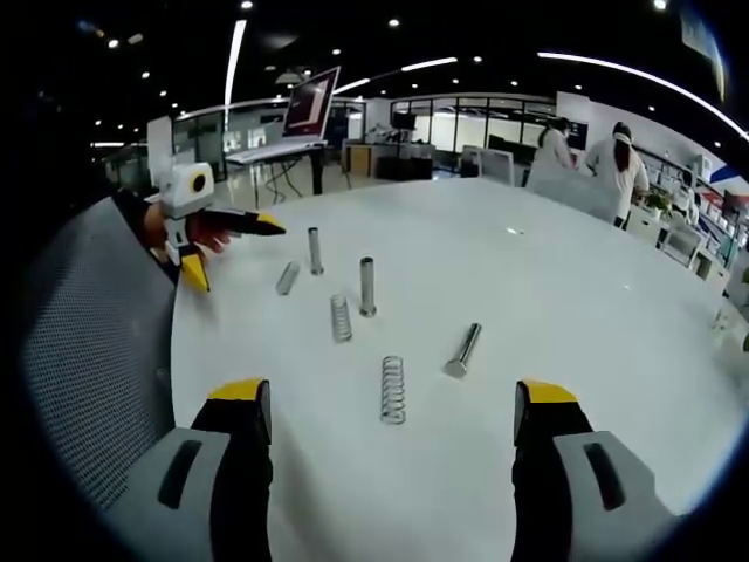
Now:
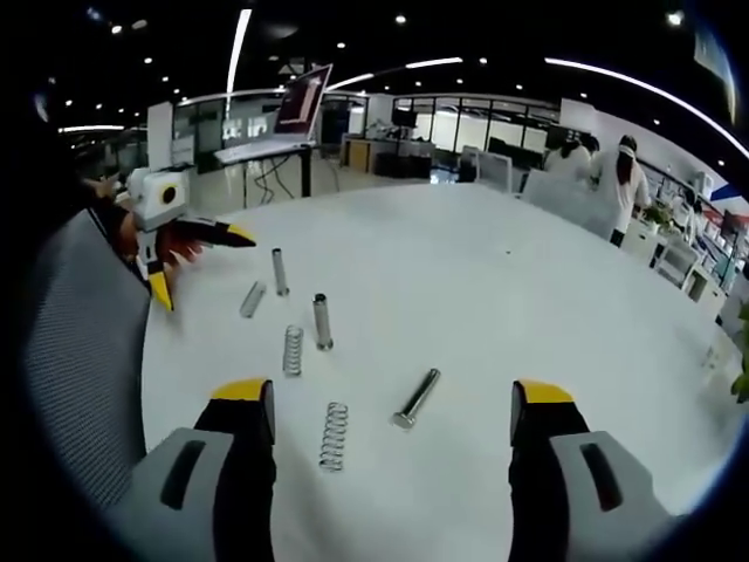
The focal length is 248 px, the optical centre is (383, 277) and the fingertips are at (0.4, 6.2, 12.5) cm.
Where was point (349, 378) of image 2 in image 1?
[398, 337]
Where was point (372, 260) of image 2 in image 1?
[397, 242]
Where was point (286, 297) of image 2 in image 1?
[320, 276]
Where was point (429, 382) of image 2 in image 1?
[473, 334]
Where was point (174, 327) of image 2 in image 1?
[205, 312]
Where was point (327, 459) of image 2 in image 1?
[389, 410]
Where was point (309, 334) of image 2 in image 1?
[352, 302]
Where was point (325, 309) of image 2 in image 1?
[372, 272]
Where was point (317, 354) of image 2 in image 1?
[362, 319]
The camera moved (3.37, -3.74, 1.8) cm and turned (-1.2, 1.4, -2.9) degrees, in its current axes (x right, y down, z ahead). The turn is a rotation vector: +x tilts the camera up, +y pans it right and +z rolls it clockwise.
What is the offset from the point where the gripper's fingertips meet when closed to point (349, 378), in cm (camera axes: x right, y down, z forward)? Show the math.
In image 1: (398, 337)
Lens distortion: too large to triangulate
Estimated depth ≈ 19.8 cm
Right of the camera ≈ -2.9 cm
Down from the camera ≈ 8.7 cm
Offset = (right, down, depth) − fingertips = (-2.9, 8.7, 19.8) − (0.4, 6.2, 12.5) = (-3.3, 2.5, 7.3) cm
If I closed now, would that point be between the fingertips? no
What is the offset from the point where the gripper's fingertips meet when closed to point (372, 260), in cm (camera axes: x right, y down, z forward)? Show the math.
In image 1: (397, 242)
Lens distortion: small
With the camera's turn undone = (397, 242) rotated by (1.2, -1.4, 2.9) degrees = (393, 237)
Parallax in y = 237 − 260 = -23 px
Pixels from centre = 237 − 277 = -40 px
Depth = (focal length × move down − pixels from centre × move ahead) ÷ parallax = (248 × (-3.74) − (-40) × 1.8) ÷ (-23) = (-927.52 − (-72)) ÷ (-23) = -855.52 ÷ (-23) = 37.2 cm
Right of the camera = (x − centre x) × depth ÷ focal length = (372 − 383) × 37.2 ÷ 248 = -1.7 cm
Down from the camera = (y − centre y) × depth ÷ focal length = (260 − 277) × 37.2 ÷ 248 = -2.6 cm
Offset = (right, down, depth) − fingertips = (-1.7, -2.6, 37.2) − (0.4, 6.2, 12.5) = (-2.1, -8.8, 24.7) cm
If I closed now, would that point be between the fingertips? no
